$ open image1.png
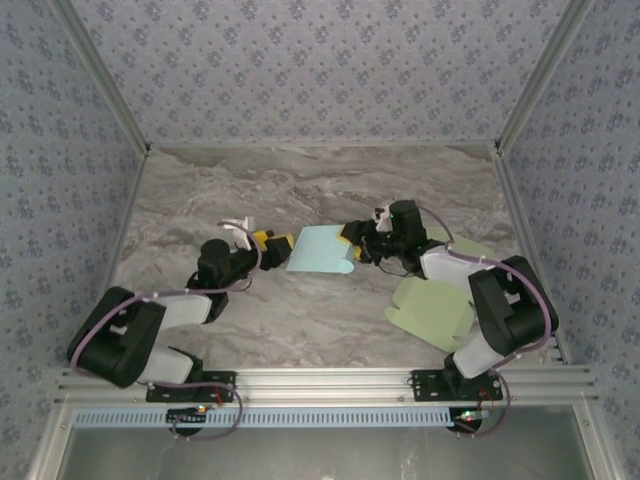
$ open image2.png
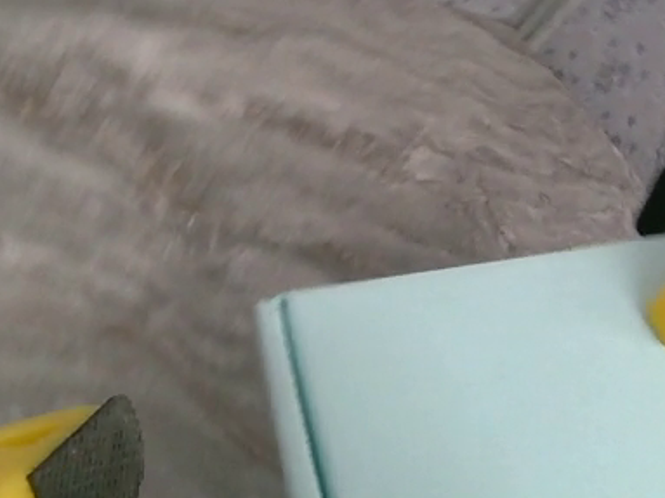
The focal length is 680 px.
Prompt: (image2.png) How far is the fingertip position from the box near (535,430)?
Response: Around 92 millimetres

